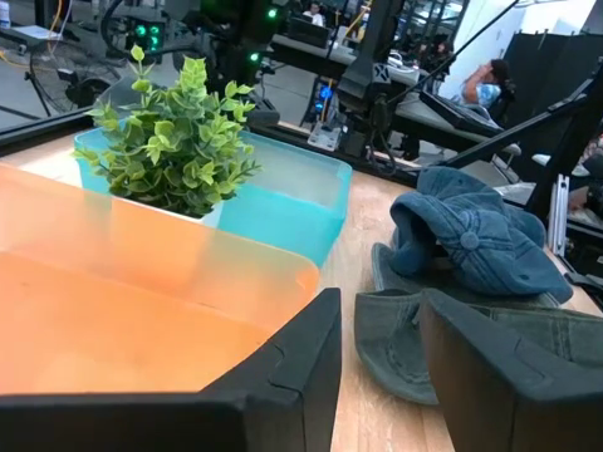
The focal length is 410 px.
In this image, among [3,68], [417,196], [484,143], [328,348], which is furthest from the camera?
[3,68]

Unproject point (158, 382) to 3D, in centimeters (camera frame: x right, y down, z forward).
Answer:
(-8.5, 9.5, 25.2)

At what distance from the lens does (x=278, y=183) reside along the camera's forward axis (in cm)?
56.9

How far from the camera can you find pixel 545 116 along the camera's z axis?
662 mm

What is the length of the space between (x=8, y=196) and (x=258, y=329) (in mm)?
200

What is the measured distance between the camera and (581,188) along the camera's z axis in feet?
2.367

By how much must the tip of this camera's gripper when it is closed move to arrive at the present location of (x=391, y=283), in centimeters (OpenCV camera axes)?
(6.4, 3.3, 26.6)

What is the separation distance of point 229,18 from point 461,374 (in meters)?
0.475

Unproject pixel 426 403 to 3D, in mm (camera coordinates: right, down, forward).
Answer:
(83, 118, 261)

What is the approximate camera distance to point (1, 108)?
2669mm

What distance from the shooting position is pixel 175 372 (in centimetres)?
26.1

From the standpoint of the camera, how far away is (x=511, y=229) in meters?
0.384

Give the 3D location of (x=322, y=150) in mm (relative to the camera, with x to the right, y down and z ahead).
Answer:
(39, -135, 727)

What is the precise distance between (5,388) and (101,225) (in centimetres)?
11.4

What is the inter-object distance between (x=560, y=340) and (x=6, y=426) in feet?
1.191

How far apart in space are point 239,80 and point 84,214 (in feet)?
0.971

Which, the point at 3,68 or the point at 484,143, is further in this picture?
the point at 3,68

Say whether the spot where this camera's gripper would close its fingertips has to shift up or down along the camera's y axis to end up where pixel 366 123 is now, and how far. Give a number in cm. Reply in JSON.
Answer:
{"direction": "up", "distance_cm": 20.4}

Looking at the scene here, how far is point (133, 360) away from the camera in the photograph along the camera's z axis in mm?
263

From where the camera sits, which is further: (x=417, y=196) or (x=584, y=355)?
(x=417, y=196)

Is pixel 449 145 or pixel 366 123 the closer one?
pixel 366 123

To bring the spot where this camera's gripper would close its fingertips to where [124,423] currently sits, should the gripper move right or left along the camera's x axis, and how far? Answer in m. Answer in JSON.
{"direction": "left", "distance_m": 0.036}

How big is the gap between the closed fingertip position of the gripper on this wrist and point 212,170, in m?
0.202

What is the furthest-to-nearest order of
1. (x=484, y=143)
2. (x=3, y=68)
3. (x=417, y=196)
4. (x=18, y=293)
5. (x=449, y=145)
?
1. (x=3, y=68)
2. (x=449, y=145)
3. (x=484, y=143)
4. (x=417, y=196)
5. (x=18, y=293)

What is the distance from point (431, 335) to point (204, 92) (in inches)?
10.11

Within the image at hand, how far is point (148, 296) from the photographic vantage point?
0.318 m

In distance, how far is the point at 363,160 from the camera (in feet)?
2.441
